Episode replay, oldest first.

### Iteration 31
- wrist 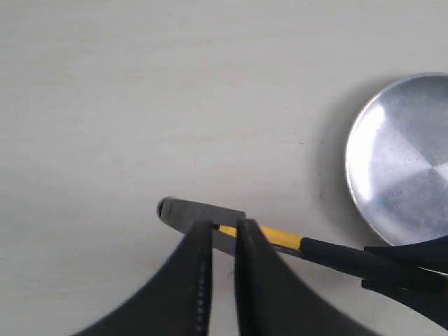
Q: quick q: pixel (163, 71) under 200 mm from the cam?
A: no
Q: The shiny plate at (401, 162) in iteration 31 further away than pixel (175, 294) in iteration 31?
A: yes

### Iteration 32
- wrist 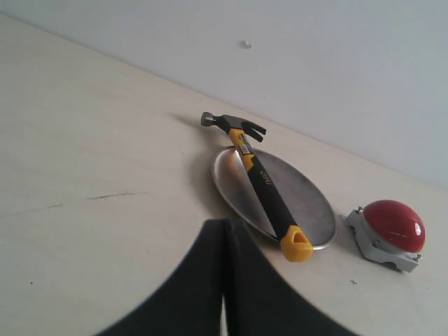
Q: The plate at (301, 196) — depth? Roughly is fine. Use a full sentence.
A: The plate at (301, 196) appears at a camera distance of 551 mm.
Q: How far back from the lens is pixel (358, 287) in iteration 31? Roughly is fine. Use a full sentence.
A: Along the camera's viewing axis, pixel (358, 287) in iteration 31 is 376 mm out.
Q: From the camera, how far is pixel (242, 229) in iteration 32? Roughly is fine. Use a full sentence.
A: Pixel (242, 229) in iteration 32 has a depth from the camera of 106 mm.
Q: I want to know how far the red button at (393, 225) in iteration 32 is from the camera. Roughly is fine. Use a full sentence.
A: Along the camera's viewing axis, the red button at (393, 225) in iteration 32 is 496 mm out.
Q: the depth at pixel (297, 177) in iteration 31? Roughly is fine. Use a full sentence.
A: The camera is separated from pixel (297, 177) in iteration 31 by 394 mm.
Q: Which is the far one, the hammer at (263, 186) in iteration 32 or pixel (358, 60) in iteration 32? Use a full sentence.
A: Out of the hammer at (263, 186) in iteration 32 and pixel (358, 60) in iteration 32, the one further from the camera is pixel (358, 60) in iteration 32.
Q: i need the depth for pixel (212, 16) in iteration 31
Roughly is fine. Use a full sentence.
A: The depth of pixel (212, 16) in iteration 31 is 425 mm.
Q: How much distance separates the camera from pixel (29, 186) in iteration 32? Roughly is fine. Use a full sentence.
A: The camera sees pixel (29, 186) in iteration 32 at a depth of 339 mm.
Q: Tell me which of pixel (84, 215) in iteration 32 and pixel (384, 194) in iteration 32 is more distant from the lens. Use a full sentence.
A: Comparing pixel (384, 194) in iteration 32 and pixel (84, 215) in iteration 32, the more distant object is pixel (384, 194) in iteration 32.
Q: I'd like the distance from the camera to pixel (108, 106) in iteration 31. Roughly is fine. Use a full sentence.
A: Along the camera's viewing axis, pixel (108, 106) in iteration 31 is 413 mm out.
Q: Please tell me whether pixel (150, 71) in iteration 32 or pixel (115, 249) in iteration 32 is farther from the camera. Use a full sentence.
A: Of the pair pixel (150, 71) in iteration 32 and pixel (115, 249) in iteration 32, the one farther out is pixel (150, 71) in iteration 32.
